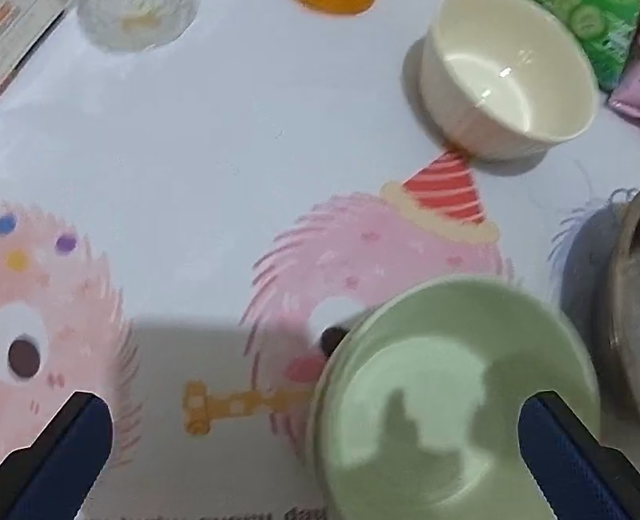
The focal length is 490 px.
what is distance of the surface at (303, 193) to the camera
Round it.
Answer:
Roughly 26 centimeters.
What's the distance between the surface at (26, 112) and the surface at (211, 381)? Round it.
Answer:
Roughly 18 centimeters.
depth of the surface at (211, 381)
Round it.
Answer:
Roughly 22 centimeters.
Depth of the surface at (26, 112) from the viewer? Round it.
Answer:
Roughly 24 centimeters.
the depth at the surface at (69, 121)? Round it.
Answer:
Roughly 24 centimeters.
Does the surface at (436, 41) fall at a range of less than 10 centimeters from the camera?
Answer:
No.
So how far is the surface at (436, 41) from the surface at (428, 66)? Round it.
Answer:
Roughly 2 centimeters.
